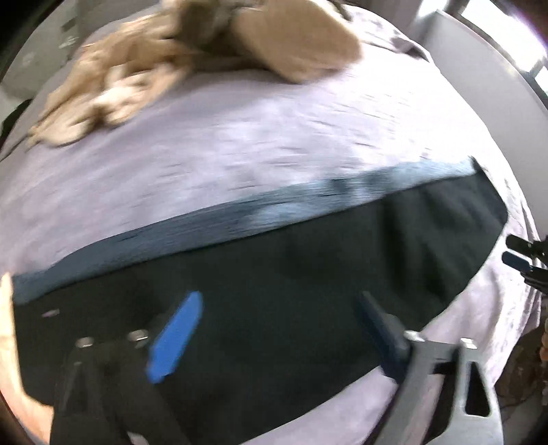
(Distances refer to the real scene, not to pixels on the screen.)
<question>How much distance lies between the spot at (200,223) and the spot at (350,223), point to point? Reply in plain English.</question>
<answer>Around 13.2 centimeters.</answer>
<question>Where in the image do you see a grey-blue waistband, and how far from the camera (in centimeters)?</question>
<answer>(281,209), 18.0 centimeters</answer>
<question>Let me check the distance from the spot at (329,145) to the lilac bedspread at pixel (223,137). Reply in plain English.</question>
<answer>Looks like 11.0 centimeters.</answer>
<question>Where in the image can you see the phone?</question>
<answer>I can't spot any phone.</answer>
